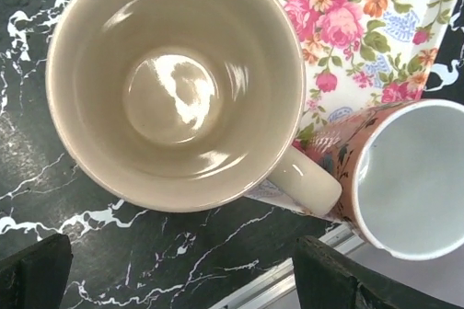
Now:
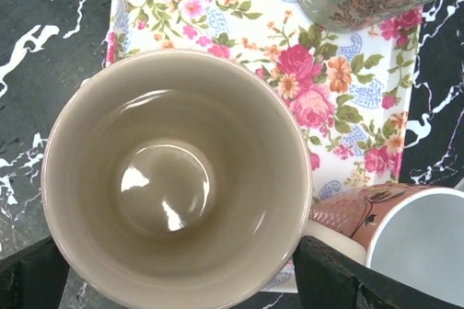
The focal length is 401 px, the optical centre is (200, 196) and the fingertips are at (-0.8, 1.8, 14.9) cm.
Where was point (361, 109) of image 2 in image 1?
[390, 40]
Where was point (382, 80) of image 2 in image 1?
[419, 13]
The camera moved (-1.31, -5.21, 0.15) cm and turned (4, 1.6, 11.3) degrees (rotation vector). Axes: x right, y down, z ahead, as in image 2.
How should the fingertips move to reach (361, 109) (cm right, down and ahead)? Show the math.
In image 1: (390, 40)
Lens distortion: small
Corrected for the turn = (390, 40) rotated by (-4, -1.6, -11.3) degrees = (342, 41)
Disparity in y = 41 − 109 = -68 px
Pixels from centre = 41 − 196 = -155 px
Depth = (focal length × move down − pixels from centre × move ahead) / disparity = (401 × (-5.21) − (-155) × 0.15) / (-68) = (-2089.21 − (-23.25)) / (-68) = -2065.96 / (-68) = 30.4 cm
Right of the camera = (x − centre x) × depth / focal length = (361 − 200) × 30.4 / 401 = 12.2 cm
Down from the camera = (y − centre y) × depth / focal length = (109 − 196) × 30.4 / 401 = -6.6 cm
Offset = (right, down, depth) − fingertips = (12.2, -6.6, 30.4) − (-0.8, 1.8, 14.9) = (13.0, -8.4, 15.5) cm
If I closed now, would that point be between the fingertips? no
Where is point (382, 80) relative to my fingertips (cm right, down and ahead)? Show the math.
In image 1: (419, 13)
Lens distortion: small
Corrected for the turn = (419, 13) rotated by (-4, -1.6, -11.3) degrees = (363, 12)
Disparity in y = 12 − 80 = -68 px
Pixels from centre = 12 − 196 = -184 px
Depth = (focal length × move down − pixels from centre × move ahead) / disparity = (401 × (-5.21) − (-184) × 0.15) / (-68) = (-2089.21 − (-27.6)) / (-68) = -2061.61 / (-68) = 30.3 cm
Right of the camera ≈ 13.9 cm
Down from the camera ≈ -8.9 cm
Offset = (right, down, depth) − fingertips = (13.9, -8.9, 30.3) − (-0.8, 1.8, 14.9) = (14.7, -10.7, 15.4) cm
If I closed now, would that point be between the fingertips? no
